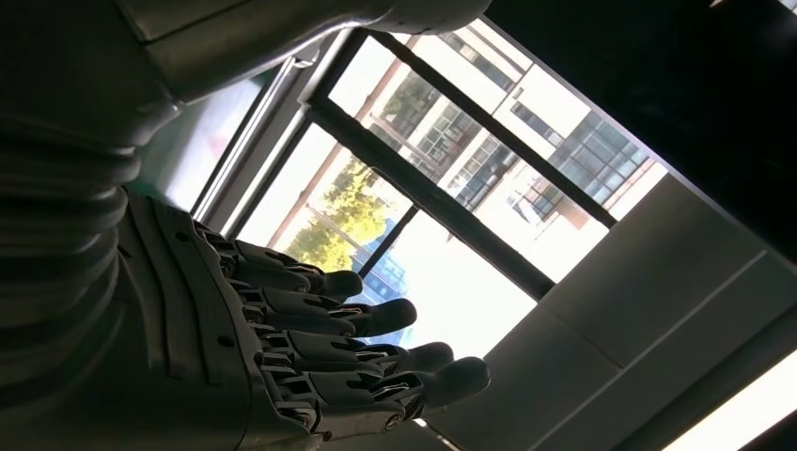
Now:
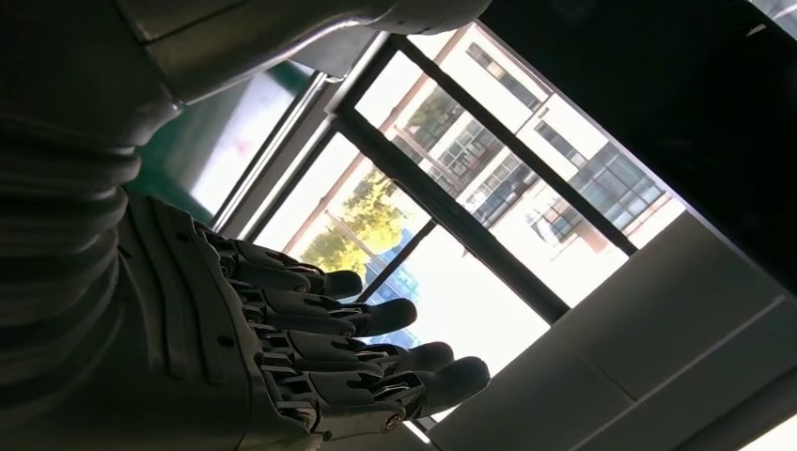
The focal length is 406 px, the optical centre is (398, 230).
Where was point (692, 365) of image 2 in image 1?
[674, 330]
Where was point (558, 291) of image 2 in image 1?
[543, 268]
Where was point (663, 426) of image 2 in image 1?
[650, 391]
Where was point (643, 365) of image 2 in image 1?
[628, 335]
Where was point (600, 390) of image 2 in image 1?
[588, 362]
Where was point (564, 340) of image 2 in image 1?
[551, 315]
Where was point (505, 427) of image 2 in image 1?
[499, 406]
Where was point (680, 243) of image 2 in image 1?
[658, 214]
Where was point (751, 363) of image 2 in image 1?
[729, 324]
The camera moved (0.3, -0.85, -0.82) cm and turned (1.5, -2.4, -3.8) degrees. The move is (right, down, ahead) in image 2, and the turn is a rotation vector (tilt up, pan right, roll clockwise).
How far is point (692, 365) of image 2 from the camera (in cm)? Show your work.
Same point in image 1: (674, 330)
Lens distortion: small
With the camera's turn undone = (674, 330) rotated by (-1.5, 2.4, 3.8) degrees = (694, 364)
Shift in x = 694 - 692 = 2 px, too small to triangulate
Depth ≈ 223.9 cm
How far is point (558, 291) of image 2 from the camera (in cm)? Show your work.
Same point in image 1: (543, 268)
Lens distortion: small
With the camera's turn undone = (543, 268) rotated by (-1.5, 2.4, 3.8) degrees = (560, 290)
Shift in x = 560 - 558 = 2 px, too small to triangulate
Depth ≈ 268.6 cm
